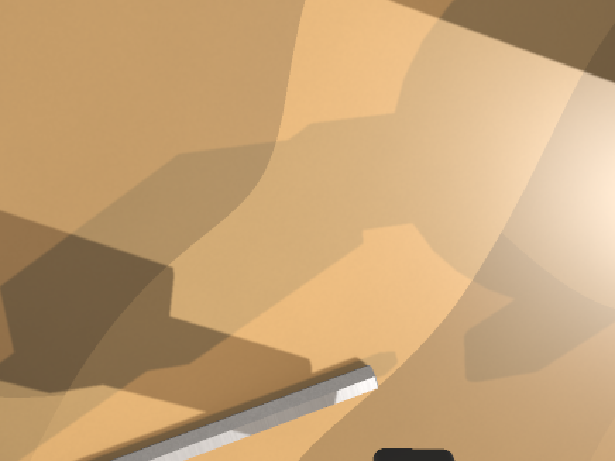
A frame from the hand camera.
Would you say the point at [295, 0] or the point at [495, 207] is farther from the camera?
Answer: The point at [495, 207].
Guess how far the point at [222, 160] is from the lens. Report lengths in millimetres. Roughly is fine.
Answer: 141 millimetres.
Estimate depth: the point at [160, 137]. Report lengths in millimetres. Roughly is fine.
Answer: 137 millimetres.
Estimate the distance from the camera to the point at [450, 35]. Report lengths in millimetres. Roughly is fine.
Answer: 143 millimetres.
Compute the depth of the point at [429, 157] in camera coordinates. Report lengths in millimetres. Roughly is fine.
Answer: 150 millimetres.
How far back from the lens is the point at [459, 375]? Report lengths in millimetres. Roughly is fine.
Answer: 167 millimetres.
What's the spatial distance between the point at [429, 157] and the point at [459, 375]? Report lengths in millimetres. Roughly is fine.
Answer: 47 millimetres.
